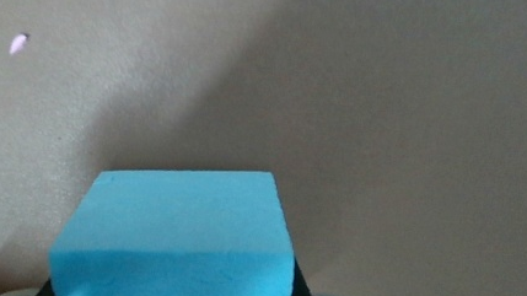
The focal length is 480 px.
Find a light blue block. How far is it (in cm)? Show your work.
Position in the image: (172, 262)
Edge pixels: (52, 280), (291, 280)
Span in pixels = 291 - 52 = 239 px
True span ≈ 5.9 cm
Depth = focal length × true span / span in pixels = 480 × 5.9 / 239 = 11.8 cm
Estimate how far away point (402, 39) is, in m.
0.17
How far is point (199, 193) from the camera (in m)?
0.15
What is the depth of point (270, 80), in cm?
16.9
